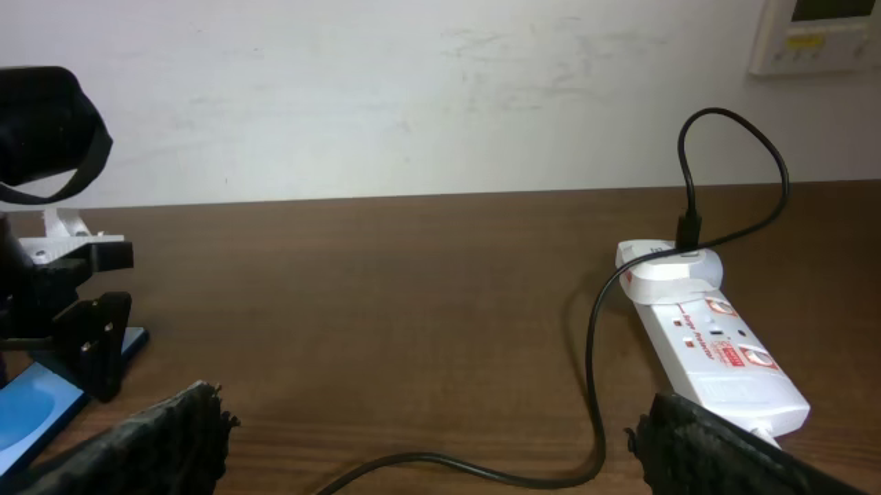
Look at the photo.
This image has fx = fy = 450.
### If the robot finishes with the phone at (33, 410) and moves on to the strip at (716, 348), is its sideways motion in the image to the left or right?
right

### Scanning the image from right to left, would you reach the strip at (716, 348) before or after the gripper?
before

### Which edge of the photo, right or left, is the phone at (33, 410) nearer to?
left

